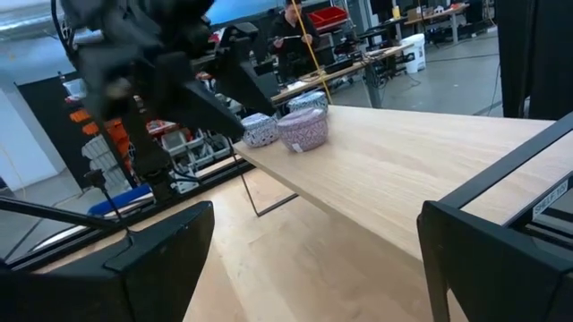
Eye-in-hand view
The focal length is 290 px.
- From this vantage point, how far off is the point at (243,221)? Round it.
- 2 ft
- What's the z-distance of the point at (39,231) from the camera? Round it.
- 11 ft
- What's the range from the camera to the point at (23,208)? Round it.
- 2 ft
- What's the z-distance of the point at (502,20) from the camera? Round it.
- 7 ft
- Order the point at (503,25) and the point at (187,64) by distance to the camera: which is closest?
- The point at (187,64)
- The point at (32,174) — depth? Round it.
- 15 ft
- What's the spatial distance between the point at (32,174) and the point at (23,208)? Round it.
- 17 ft
